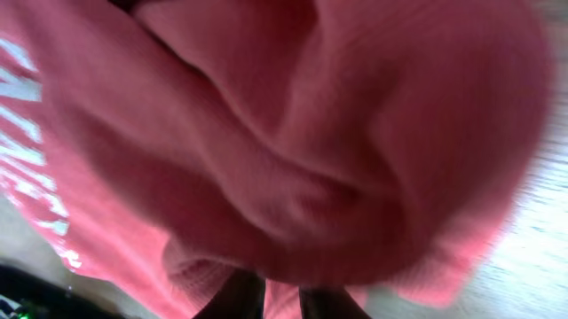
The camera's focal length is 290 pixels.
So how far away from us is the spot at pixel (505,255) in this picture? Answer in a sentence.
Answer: The distance from the camera to the spot at pixel (505,255) is 116mm.
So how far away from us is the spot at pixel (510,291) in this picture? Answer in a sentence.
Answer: The distance from the camera to the spot at pixel (510,291) is 126mm.
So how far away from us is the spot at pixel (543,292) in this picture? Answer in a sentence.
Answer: The distance from the camera to the spot at pixel (543,292) is 120mm.
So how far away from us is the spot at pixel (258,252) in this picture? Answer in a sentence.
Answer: The distance from the camera to the spot at pixel (258,252) is 99mm.
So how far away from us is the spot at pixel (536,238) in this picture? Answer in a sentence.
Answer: The distance from the camera to the spot at pixel (536,238) is 108mm.
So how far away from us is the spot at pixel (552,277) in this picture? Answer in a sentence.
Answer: The distance from the camera to the spot at pixel (552,277) is 115mm.
